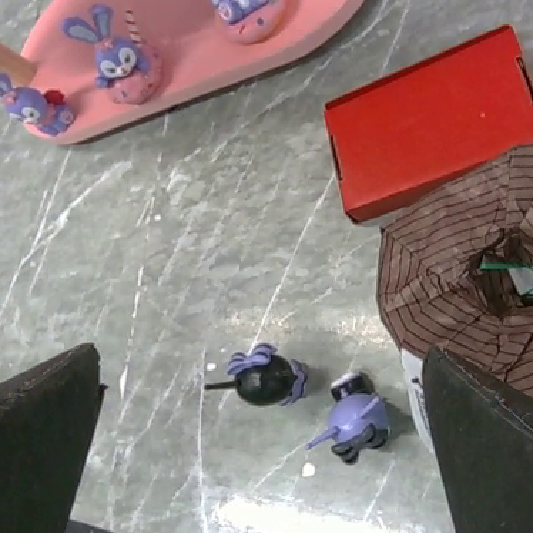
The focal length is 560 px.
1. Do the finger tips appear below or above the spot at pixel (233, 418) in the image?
In the image, the finger tips are above the spot at pixel (233, 418).
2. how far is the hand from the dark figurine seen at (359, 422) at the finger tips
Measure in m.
About 0.18 meters.
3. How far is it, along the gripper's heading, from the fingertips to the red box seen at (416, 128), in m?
Approx. 0.22 meters.
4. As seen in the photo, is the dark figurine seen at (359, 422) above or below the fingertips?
In the photo, the dark figurine seen at (359, 422) is below the fingertips.
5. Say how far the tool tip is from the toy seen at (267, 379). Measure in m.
About 0.19 meters from the toy seen at (267, 379).
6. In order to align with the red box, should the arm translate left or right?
Right, as far as I can tell.
